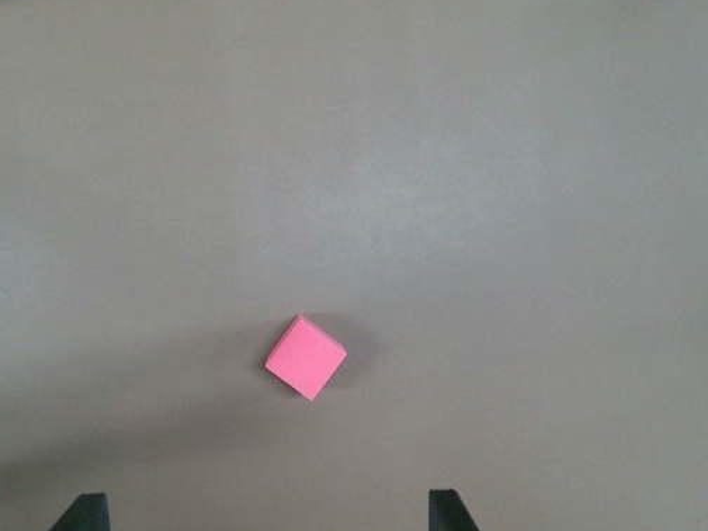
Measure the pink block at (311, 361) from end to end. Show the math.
Actual size ≈ 6.3 cm
Opposite edges: (280, 338), (331, 376)
Size in pixels = √((331 - 280)² + (376 - 338)²) = 64 px
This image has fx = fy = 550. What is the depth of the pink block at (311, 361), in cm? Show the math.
Depth = focal length × actual size / size in pixels = 550 × 6.3 / 64 = 54.1 cm
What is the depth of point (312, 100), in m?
0.58
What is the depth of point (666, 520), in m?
0.61
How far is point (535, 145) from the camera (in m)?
0.58
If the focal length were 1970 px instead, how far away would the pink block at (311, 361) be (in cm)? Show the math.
Depth = focal length × actual size / size in pixels = 1970 × 6.3 / 64 = 193.9 cm
